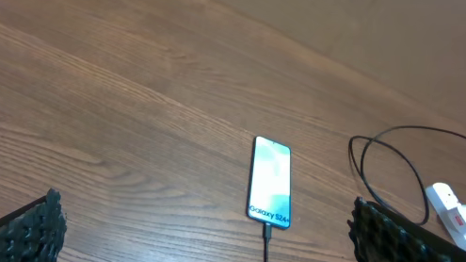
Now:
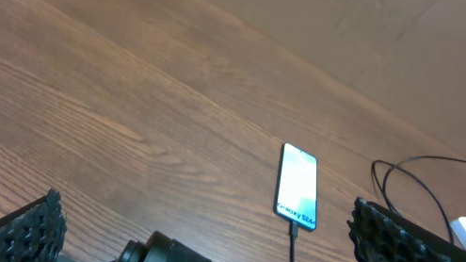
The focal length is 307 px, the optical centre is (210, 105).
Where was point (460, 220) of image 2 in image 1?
[435, 186]
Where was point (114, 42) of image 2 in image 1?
[60, 49]
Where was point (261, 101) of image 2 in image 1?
[230, 91]
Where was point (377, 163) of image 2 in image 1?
[354, 140]
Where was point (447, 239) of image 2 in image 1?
[422, 208]
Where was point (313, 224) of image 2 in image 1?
[287, 222]
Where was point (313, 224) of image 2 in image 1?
[288, 222]
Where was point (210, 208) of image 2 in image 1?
[179, 226]
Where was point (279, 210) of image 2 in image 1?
[251, 214]
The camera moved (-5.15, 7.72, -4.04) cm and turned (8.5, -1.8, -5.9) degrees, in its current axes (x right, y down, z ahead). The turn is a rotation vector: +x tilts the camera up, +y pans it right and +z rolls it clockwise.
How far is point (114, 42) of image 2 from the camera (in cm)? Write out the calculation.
Same point in image 1: (60, 49)
Lens distortion: small
Without the rotation = (60, 49) rotated by (-8.5, 1.8, 5.9) degrees = (78, 81)
Parallax in y = 81 - 42 = 39 px
Pixels from centre = 81 - 105 = -24 px
Depth = (focal length * move down - pixels from centre * move ahead) / parallax = (307 * 7.72 - (-24) * (-4.04)) / 39 = (2370.04 - 96.96) / 39 = 2273.08 / 39 = 58.3 cm
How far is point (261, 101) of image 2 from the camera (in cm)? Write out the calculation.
Same point in image 1: (230, 91)
Lens distortion: small
Without the rotation = (230, 91) rotated by (-8.5, 1.8, 5.9) degrees = (239, 139)
Parallax in y = 139 - 101 = 38 px
Pixels from centre = 139 - 105 = 34 px
Depth = (focal length * move down - pixels from centre * move ahead) / parallax = (307 * 7.72 - 34 * (-4.04)) / 38 = (2370.04 - (-137.36)) / 38 = 2507.4 / 38 = 66.0 cm
